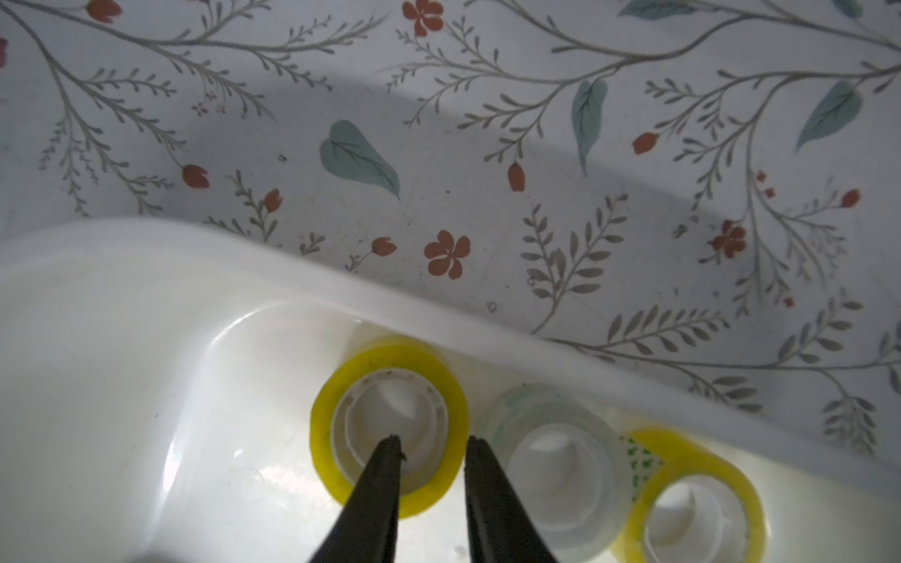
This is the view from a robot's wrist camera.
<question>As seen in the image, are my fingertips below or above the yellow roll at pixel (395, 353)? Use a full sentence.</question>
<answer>The fingertips appear below the yellow roll at pixel (395, 353) in the image.</answer>
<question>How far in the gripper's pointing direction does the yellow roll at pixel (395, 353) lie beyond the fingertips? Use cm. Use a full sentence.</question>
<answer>The along-axis distance from the fingertips to the yellow roll at pixel (395, 353) works out to 1.8cm.</answer>
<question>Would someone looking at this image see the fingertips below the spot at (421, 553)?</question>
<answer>No.</answer>
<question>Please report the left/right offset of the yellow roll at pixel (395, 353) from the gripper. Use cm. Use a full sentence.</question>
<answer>The side offset from the fingertips to the yellow roll at pixel (395, 353) works out to 1.5cm to the left.</answer>
